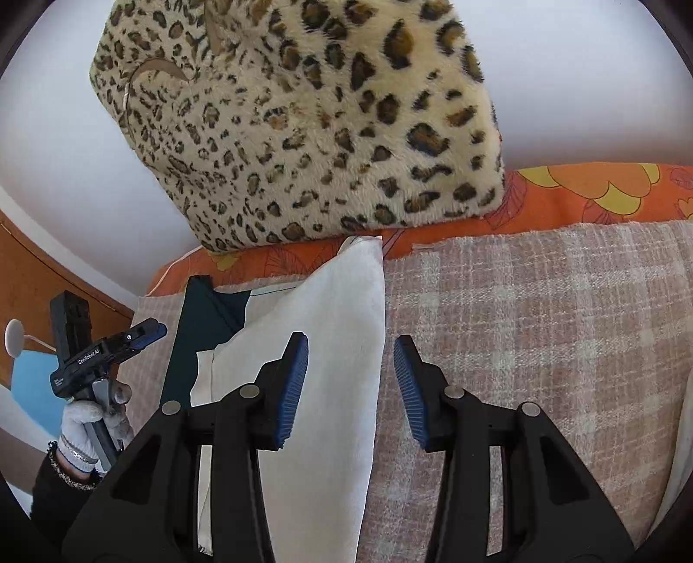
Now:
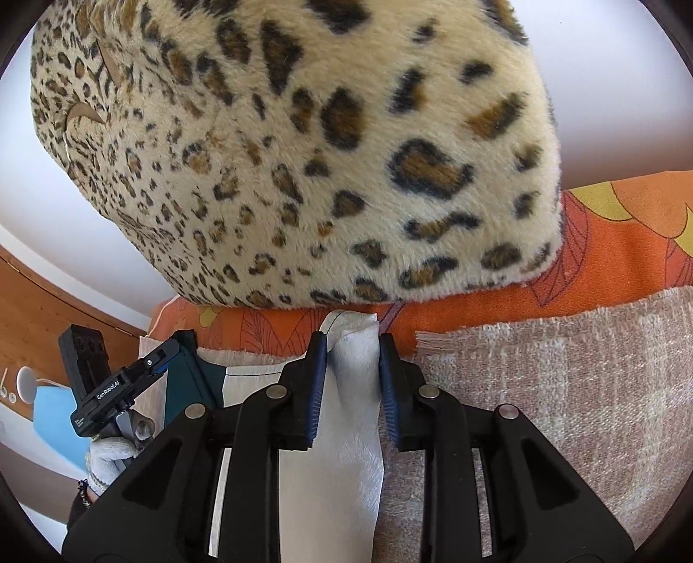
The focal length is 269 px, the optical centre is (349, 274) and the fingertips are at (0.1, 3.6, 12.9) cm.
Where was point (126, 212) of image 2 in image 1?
[180, 157]
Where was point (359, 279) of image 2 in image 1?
[379, 204]
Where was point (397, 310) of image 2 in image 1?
[399, 234]
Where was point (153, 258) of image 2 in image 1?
[188, 205]
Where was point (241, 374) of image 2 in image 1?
[267, 292]
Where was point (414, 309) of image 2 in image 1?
[411, 231]
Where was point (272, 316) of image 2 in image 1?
[297, 250]
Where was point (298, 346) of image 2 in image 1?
[321, 265]
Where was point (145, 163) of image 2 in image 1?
[224, 116]
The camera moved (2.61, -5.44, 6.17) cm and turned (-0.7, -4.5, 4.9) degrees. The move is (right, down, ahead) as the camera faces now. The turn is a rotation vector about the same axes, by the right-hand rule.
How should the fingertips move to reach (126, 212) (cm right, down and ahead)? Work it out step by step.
In image 1: (180, 157)
Lens distortion: too large to triangulate
Depth ≈ 16.9 cm
Right of the camera ≈ -19.3 cm
Down from the camera ≈ -5.4 cm
Offset = (right, down, depth) - fingertips = (-19.3, -5.4, 16.9) - (0.1, 3.6, 12.9) = (-19.4, -9.0, 4.0) cm
Would the fingertips close on that exact spot? no
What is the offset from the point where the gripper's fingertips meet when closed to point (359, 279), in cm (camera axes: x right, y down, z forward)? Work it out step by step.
In image 1: (379, 204)
Lens distortion: small
Without the rotation = (379, 204) rotated by (0.7, 4.5, -4.9) degrees = (394, 196)
Shift in y = 196 - 279 = -83 px
Pixels from centre = 196 - 274 = -78 px
Depth = (focal length * move down - pixels from centre * move ahead) / shift = (269 * (-5.44) - (-78) * 6.17) / (-83) = (-1463.36 - (-481.26)) / (-83) = -982.1 / (-83) = 11.8 cm
Right of the camera = (x - centre x) * depth / focal length = (359 - 349) * 11.8 / 269 = 0.4 cm
Down from the camera = (y - centre y) * depth / focal length = (279 - 274) * 11.8 / 269 = 0.2 cm
Offset = (right, down, depth) - fingertips = (0.4, 0.2, 11.8) - (0.1, 3.6, 12.9) = (0.3, -3.4, -1.1) cm
Would the fingertips close on that exact spot? no
